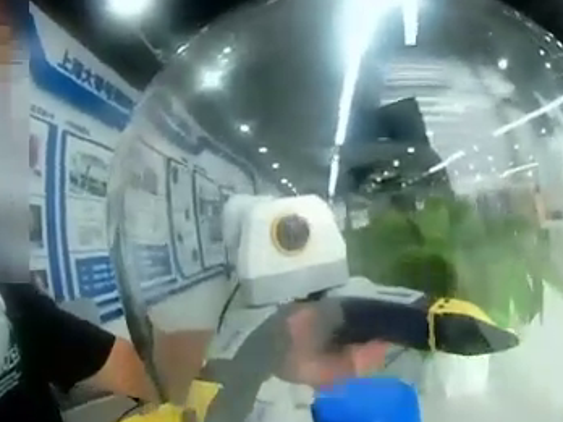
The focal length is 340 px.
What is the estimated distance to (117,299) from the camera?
7.319ft

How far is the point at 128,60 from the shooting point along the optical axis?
2.714m

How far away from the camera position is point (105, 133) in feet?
7.838

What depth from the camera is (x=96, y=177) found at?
2223 mm

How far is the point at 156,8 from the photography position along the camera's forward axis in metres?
2.327

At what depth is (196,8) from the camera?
7.887ft

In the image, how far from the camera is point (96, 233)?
215.2 cm

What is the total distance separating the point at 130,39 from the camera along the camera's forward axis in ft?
8.315
